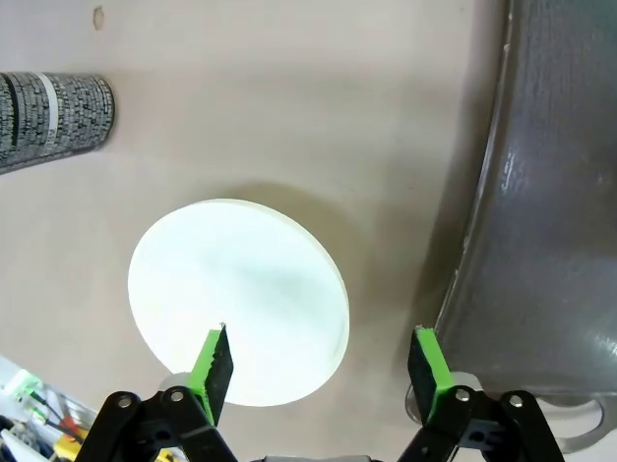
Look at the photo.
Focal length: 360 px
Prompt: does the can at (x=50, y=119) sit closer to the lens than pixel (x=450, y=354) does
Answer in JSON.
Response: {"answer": true}

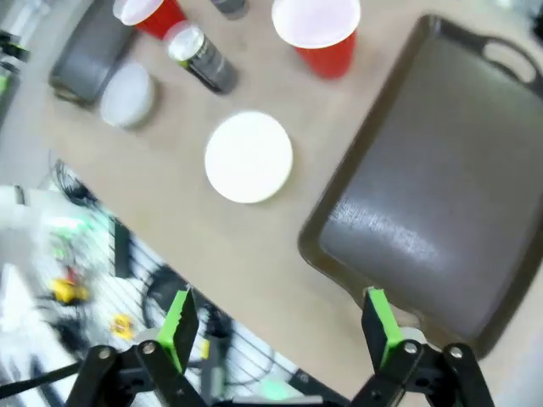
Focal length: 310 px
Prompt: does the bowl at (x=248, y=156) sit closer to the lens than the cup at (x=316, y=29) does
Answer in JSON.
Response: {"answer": false}

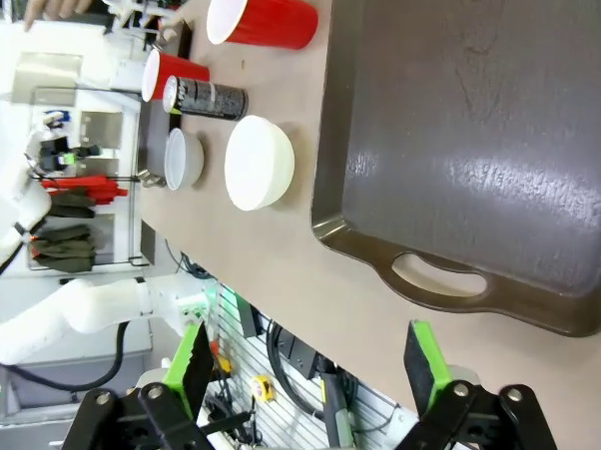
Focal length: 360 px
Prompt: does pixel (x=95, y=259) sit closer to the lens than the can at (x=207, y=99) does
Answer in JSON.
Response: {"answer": false}

